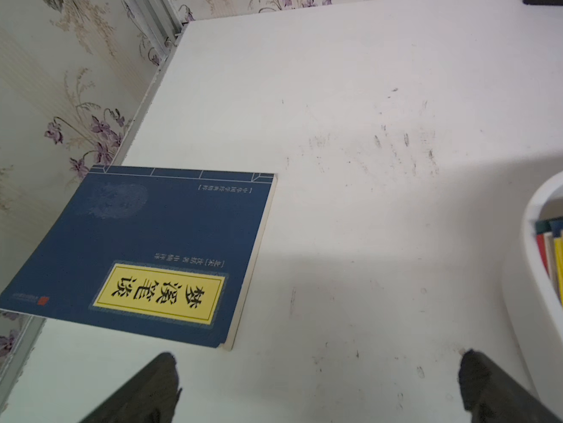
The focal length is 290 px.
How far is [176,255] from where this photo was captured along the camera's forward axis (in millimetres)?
233

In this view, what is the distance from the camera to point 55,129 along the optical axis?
34.0cm

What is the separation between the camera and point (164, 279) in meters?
0.225

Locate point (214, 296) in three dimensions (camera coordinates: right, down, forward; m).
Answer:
(-0.044, 0.054, 0.207)

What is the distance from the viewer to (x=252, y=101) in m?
0.317

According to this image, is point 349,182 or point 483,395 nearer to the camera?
point 483,395

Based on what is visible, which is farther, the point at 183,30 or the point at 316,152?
the point at 183,30

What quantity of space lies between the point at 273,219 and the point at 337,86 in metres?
0.157

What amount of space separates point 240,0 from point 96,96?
228 mm

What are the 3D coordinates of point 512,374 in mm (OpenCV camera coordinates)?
(129, 85, 144)

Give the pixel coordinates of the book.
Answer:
[141, 253]

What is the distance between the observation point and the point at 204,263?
0.730 feet

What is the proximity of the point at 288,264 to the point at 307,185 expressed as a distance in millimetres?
67

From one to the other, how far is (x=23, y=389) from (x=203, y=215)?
0.154 m

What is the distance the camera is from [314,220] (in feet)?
0.739

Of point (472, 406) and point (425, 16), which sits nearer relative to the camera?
point (472, 406)

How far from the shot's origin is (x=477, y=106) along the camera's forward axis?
0.236 m

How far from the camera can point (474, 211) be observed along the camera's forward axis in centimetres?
19.2
